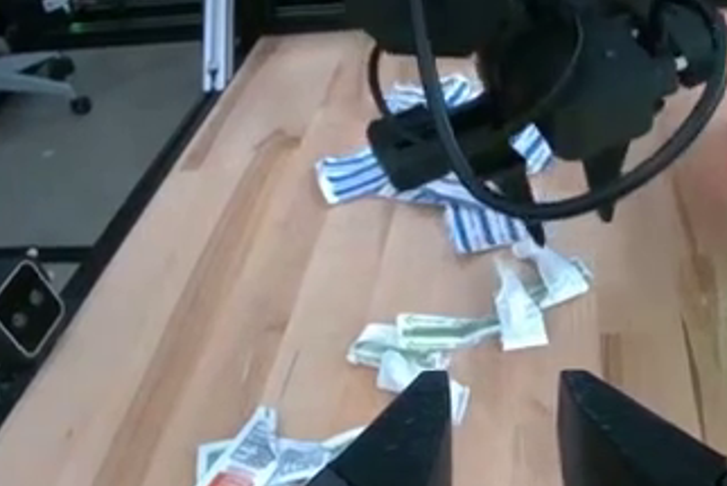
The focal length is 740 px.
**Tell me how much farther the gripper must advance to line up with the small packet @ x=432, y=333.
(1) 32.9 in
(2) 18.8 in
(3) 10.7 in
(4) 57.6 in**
3

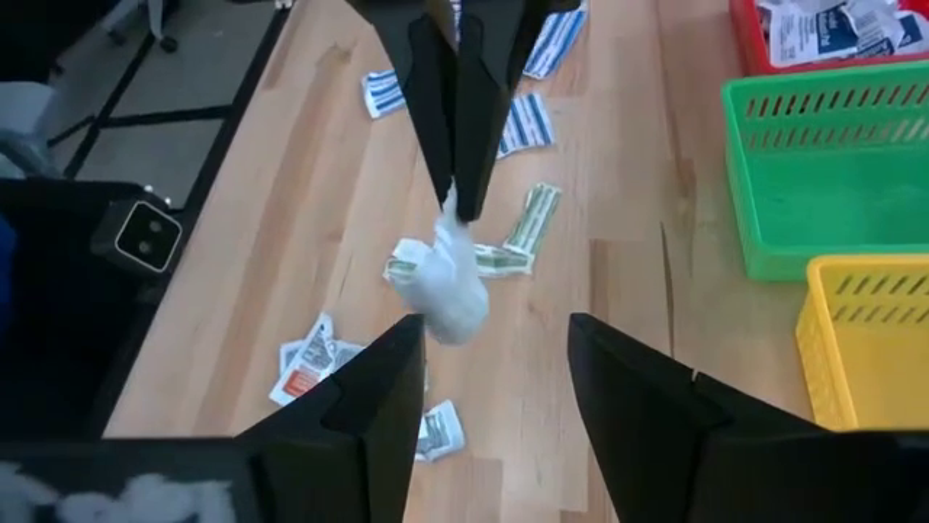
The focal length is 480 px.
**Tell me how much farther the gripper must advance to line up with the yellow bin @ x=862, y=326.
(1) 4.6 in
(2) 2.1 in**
1

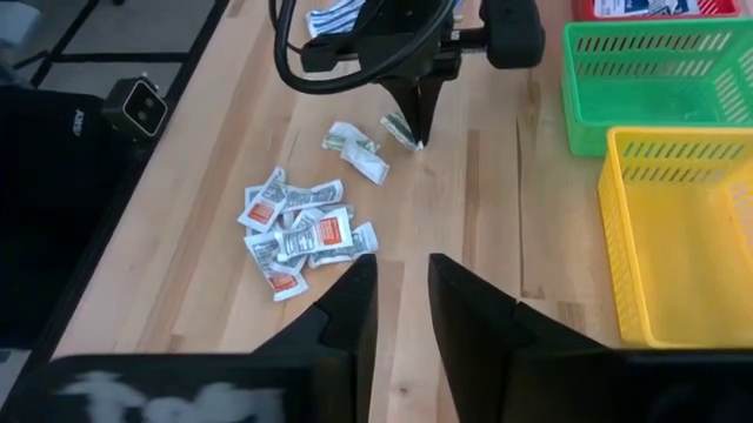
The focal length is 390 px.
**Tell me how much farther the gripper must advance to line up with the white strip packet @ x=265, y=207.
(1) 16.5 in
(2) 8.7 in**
2

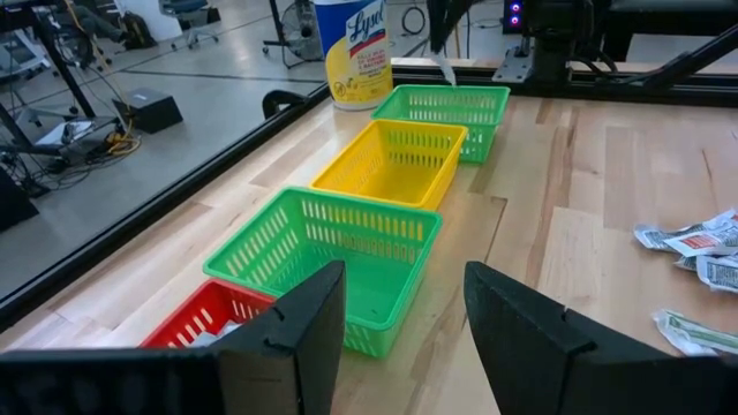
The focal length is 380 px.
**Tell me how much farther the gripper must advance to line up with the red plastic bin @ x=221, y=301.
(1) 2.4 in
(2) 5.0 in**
2

